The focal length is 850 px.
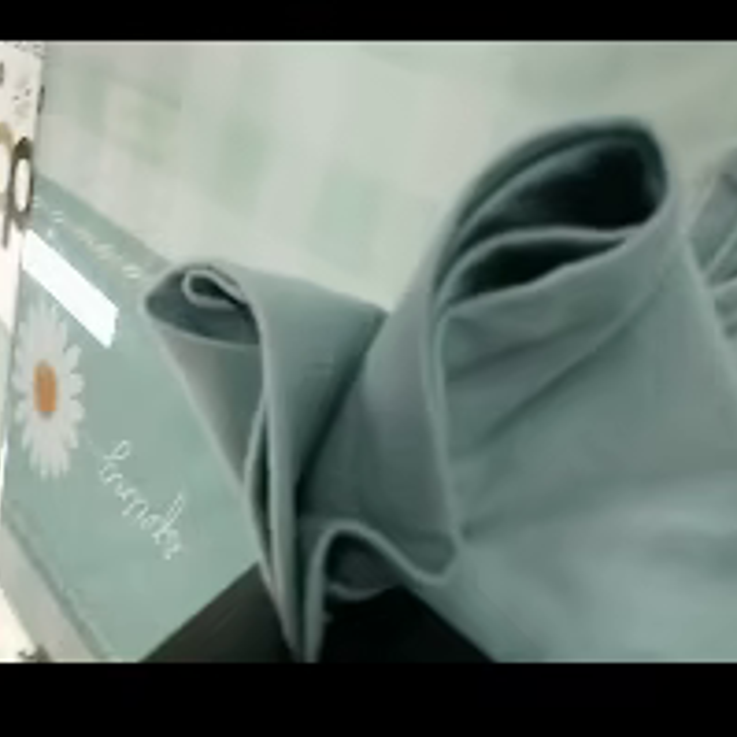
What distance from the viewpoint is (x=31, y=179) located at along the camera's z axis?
0.585 m

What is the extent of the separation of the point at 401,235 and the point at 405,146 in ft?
0.105

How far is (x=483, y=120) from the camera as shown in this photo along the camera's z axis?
28.7cm

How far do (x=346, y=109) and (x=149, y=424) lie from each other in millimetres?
226

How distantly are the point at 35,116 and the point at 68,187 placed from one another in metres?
0.073

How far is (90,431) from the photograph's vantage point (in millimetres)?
539

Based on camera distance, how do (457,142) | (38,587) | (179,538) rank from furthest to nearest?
1. (38,587)
2. (179,538)
3. (457,142)

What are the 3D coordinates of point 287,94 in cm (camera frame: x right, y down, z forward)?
(-3.5, -11.7, 36.5)

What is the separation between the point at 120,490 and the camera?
0.511 meters

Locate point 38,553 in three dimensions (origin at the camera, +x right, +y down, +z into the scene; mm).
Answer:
(-251, 141, 626)

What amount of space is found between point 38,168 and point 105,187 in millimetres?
105

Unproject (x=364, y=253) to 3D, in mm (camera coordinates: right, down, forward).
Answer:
(-2, -45, 334)

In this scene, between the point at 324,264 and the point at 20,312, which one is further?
the point at 20,312

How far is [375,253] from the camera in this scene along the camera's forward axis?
1.080 ft

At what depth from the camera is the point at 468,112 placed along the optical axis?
29.2cm

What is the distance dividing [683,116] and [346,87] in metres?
0.142

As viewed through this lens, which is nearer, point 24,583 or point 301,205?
point 301,205

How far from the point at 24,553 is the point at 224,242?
1.243 ft

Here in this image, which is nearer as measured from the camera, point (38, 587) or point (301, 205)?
point (301, 205)

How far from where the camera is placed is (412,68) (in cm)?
31.0

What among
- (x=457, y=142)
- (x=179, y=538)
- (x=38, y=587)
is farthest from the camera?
(x=38, y=587)

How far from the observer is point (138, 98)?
0.461 meters

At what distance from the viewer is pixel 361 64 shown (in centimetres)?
33.0
